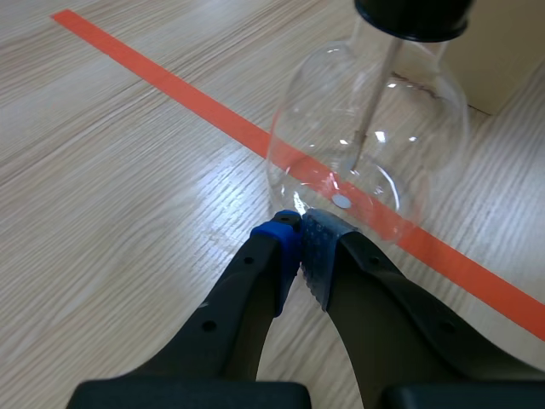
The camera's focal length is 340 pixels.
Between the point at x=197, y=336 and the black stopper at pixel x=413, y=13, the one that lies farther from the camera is the black stopper at pixel x=413, y=13.
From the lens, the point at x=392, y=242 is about 19.7cm away.
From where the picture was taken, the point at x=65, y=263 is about 18.1cm away.
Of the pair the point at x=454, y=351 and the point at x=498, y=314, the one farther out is the point at x=498, y=314.
